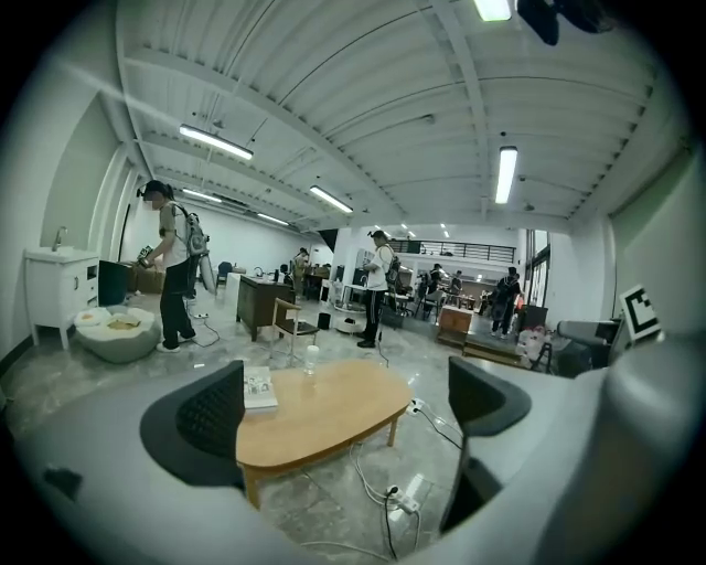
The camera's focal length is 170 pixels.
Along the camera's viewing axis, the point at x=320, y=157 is 2.34 metres out.
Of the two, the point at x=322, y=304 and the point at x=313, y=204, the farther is the point at x=322, y=304.
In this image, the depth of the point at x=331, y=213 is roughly 4.59 metres.
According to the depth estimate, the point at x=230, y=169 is 2.43 metres from the camera.
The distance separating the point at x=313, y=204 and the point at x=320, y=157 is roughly 1.84 metres.
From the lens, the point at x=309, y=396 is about 0.66 metres away.
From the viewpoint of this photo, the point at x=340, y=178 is 2.93 metres away.
